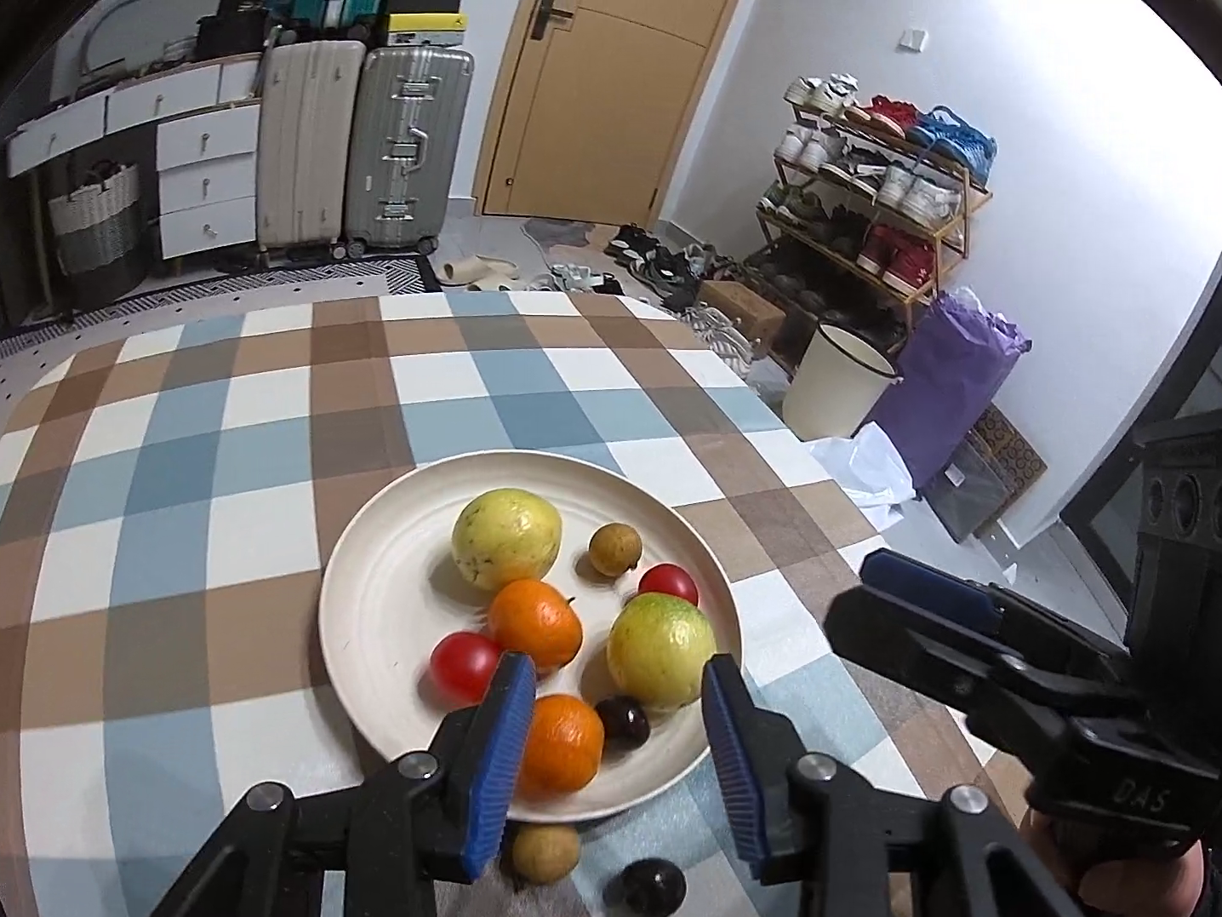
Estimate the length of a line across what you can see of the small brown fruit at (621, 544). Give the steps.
Real span ≈ 3.1 cm
Opposite edges: (591, 561), (638, 535)
Span in pixels = √((638 - 591)² + (561 - 535)²) = 54 px
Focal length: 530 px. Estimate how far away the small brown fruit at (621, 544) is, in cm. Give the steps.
Distance from the camera = focal length · real span / span in pixels = 530 · 3.1 / 54 = 30.4 cm
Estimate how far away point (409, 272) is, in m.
1.581
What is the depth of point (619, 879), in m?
0.202
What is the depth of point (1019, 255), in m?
1.109
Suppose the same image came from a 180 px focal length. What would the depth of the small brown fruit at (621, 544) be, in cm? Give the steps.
Distance from the camera = focal length · real span / span in pixels = 180 · 3.1 / 54 = 10.3 cm
